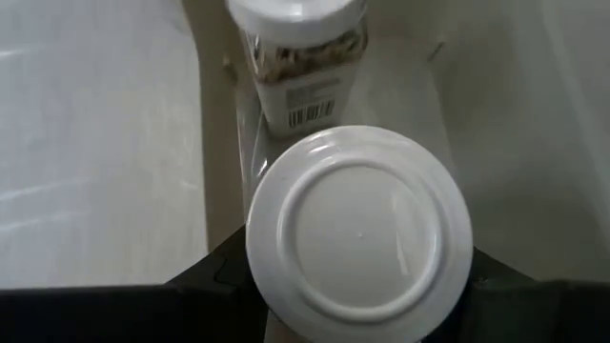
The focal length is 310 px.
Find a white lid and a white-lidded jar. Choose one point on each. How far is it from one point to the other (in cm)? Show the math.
White lid: at (358, 243), depth ≈ 6.0 cm
White-lidded jar: at (303, 34), depth ≈ 8.4 cm
Difference across the image ≈ 5.3 cm
Depth difference = 8.4 − 6.0 = 2.4 cm
Total distance = √(difference across the image² + depth difference²) = √(5.3² + 2.4²) = 5.8 cm
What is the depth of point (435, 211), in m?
0.060
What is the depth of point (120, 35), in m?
0.205
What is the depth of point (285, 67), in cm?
10.5
